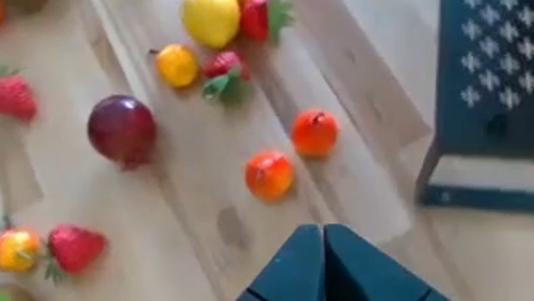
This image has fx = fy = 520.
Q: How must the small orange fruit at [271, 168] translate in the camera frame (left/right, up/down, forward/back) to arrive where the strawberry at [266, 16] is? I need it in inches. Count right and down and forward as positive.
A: (-0.2, -4.3, +1.4)
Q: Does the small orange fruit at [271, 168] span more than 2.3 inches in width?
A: No.
